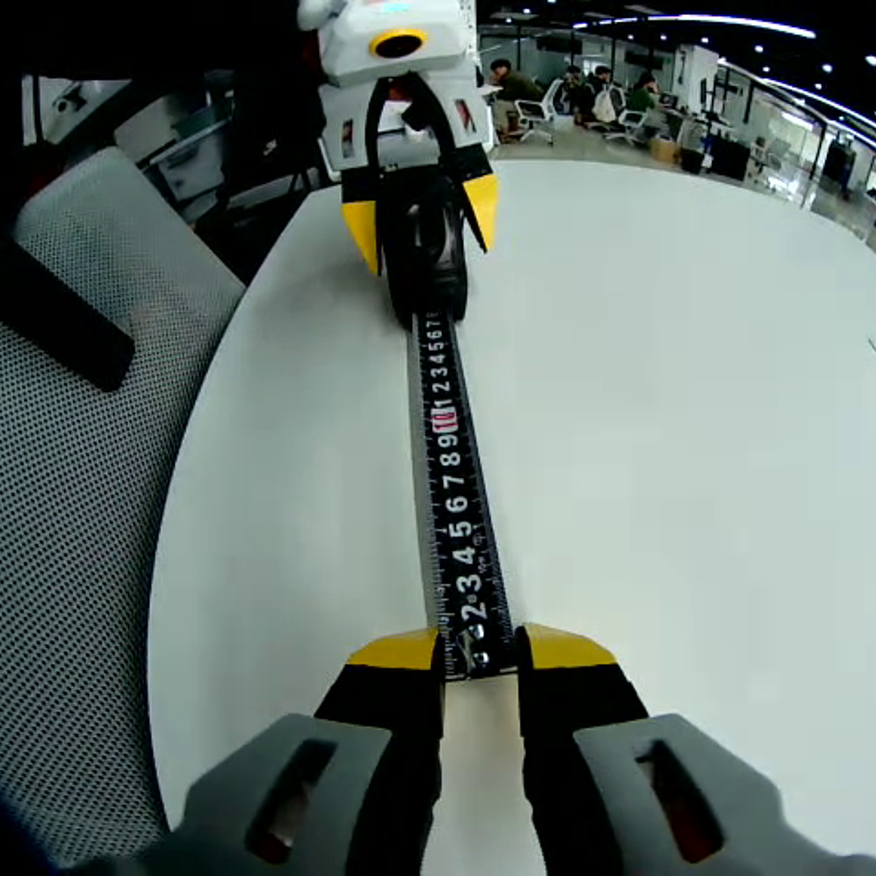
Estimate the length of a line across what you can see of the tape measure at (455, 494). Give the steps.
Real span ≈ 2.3 cm
Opposite edges: (424, 500), (484, 489)
Span in the image = √((484 − 424)² + (500 − 489)²) = 61 px
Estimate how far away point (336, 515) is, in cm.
15.6
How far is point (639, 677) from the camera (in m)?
0.111
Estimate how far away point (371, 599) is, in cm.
13.5
